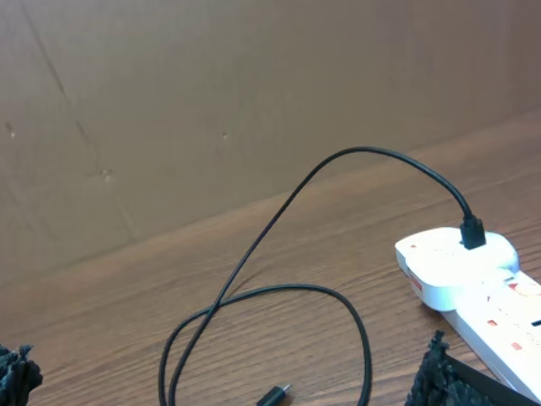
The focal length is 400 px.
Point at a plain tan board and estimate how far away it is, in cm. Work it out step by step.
Pixel: (225, 88)
Edges: (80, 118), (503, 118)
Size in pixels = 503 − 80 = 423 px
Real size ≈ 62.4 cm
Depth = focal length × real size ÷ size in pixels = 400 × 62.4 ÷ 423 = 59.0 cm
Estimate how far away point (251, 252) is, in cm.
50.3
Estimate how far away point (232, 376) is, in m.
0.338
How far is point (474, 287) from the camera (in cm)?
27.9
